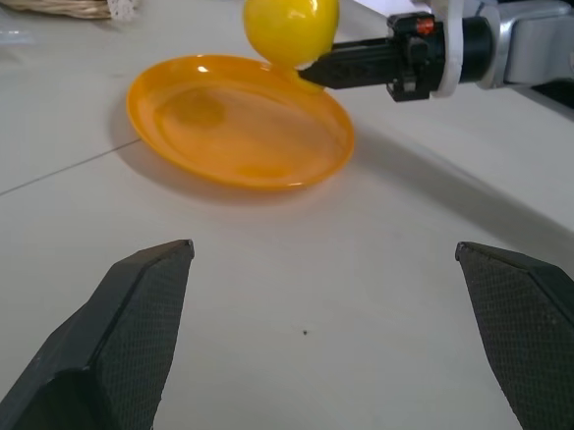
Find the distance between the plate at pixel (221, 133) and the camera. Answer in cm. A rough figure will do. Around 34 cm.
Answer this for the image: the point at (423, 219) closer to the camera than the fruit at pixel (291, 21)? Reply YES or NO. NO.
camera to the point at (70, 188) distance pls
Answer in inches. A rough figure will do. Around 10 in.
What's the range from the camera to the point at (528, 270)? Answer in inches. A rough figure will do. Around 3 in.
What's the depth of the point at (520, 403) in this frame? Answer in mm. Around 72 mm.
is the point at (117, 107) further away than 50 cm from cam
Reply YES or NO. NO.
